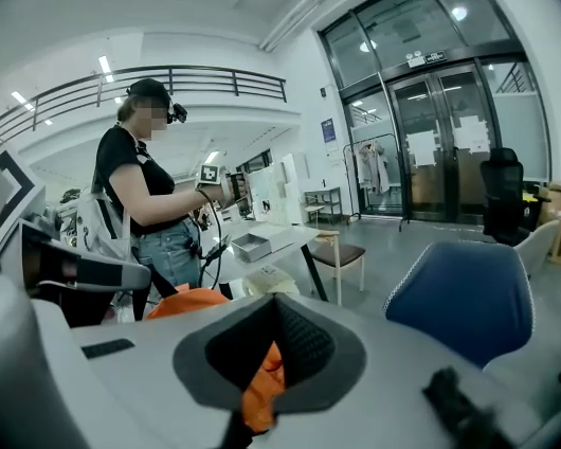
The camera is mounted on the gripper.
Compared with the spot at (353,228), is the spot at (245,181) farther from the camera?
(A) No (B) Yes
A
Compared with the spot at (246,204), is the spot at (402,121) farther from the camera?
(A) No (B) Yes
A
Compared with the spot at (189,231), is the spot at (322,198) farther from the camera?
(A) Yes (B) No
A
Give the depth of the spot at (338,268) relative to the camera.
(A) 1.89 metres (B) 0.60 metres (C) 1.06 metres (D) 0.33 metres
C
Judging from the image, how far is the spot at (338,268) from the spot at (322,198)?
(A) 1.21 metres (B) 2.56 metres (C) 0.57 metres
B
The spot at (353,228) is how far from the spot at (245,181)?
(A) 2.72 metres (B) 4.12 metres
A
